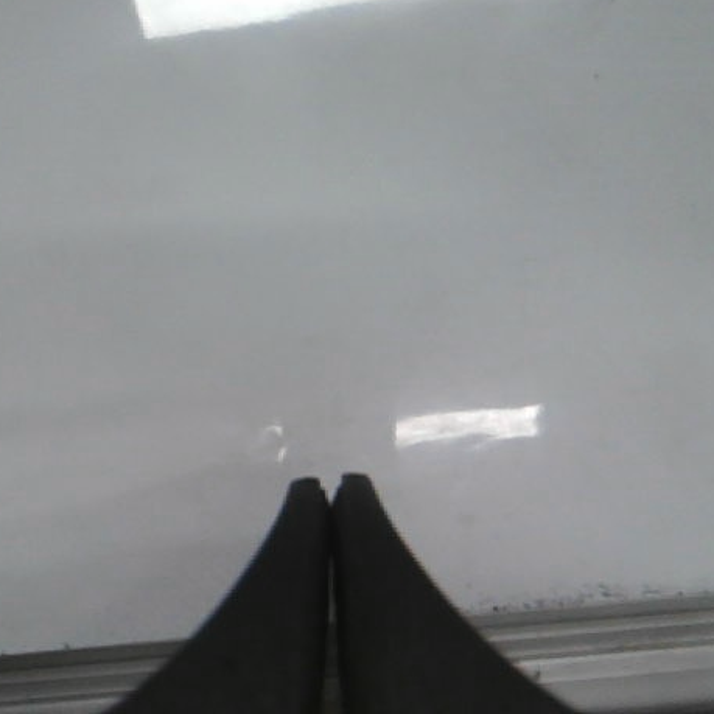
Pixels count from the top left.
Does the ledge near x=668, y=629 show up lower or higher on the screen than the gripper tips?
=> Lower.
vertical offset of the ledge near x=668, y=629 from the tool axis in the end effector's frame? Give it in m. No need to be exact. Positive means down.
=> 0.04
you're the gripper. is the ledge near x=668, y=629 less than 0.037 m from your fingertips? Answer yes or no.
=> No.
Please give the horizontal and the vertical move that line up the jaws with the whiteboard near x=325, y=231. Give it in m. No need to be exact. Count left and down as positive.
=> (0.00, -0.04)
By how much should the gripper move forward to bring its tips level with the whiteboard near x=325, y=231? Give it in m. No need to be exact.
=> 0.05
